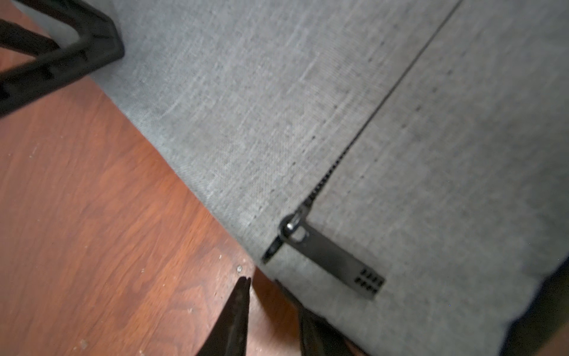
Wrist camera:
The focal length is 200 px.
Could you tell me the side and height adjustment to line the gripper up with the black zip at (385, 98)?
Right: 1.5 in, then up: 3.1 in
The black zip at (385, 98): how far in front of the fingers, along the direction the hand points?
About 0.5 in
